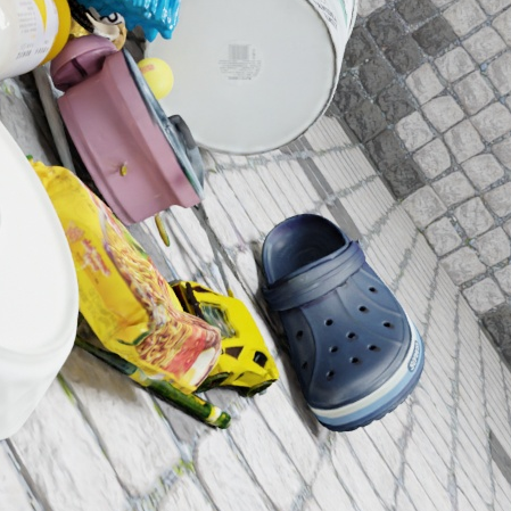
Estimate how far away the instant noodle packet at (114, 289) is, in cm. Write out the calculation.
Opposite edges: (31, 162), (212, 369)
Real size across the view: about 14.8 cm
Apparent size = sqrt((212 - 31)^2 + (369 - 162)^2) = 275 px
Focal length: about 1040 px
Distance from the camera = focal length * real size / apparent size = 1040 * 14.8 / 275 = 56.0 cm
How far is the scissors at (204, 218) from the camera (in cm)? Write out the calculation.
Opposite edges: (178, 114), (232, 296)
Real size across the view: about 14.6 cm
Apparent size = sqrt((232 - 178)^2 + (296 - 114)^2) = 190 px
Distance from the camera = focal length * real size / apparent size = 1040 * 14.6 / 190 = 79.9 cm
